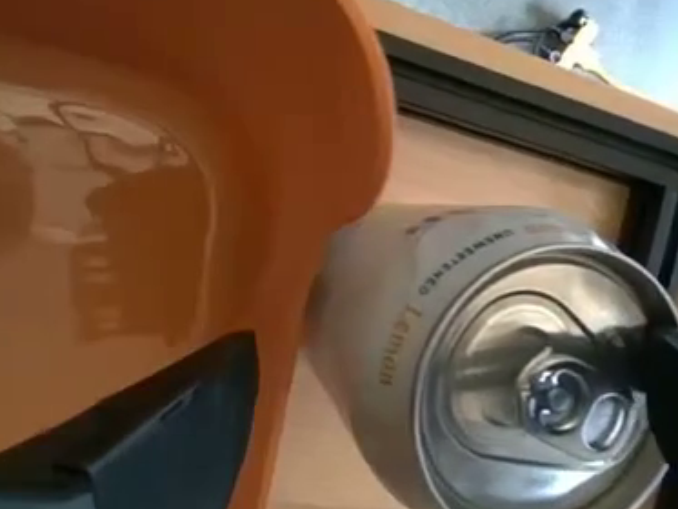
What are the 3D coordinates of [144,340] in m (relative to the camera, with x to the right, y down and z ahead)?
(-0.063, 0.028, 0.199)

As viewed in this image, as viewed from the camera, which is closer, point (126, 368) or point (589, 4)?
point (126, 368)

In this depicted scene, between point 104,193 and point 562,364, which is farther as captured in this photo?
point 104,193

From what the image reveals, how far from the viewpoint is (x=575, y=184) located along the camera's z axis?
0.225m

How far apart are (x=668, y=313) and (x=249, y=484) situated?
10.9cm

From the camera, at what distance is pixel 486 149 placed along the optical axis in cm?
21.7

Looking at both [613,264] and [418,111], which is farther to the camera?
[418,111]

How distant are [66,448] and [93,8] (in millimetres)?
121

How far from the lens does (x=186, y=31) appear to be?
0.472 feet

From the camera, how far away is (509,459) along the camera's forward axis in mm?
99

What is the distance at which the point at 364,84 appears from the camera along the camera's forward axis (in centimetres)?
9.2

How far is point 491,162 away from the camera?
8.58 inches

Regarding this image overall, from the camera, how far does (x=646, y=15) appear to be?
1.055 metres

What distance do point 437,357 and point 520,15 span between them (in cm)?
106.2

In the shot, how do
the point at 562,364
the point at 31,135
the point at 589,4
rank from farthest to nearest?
the point at 589,4 > the point at 31,135 > the point at 562,364

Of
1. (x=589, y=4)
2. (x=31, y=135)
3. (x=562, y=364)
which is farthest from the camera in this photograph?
(x=589, y=4)

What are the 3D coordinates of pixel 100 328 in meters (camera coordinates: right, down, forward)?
(-0.075, 0.024, 0.196)

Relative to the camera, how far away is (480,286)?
3.76 inches

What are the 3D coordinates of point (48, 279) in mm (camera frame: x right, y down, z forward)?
(-90, 8, 193)

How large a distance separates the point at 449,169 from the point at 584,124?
51 mm

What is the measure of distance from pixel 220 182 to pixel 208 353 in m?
0.108

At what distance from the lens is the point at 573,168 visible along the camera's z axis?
224 millimetres

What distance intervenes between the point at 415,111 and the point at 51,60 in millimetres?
112
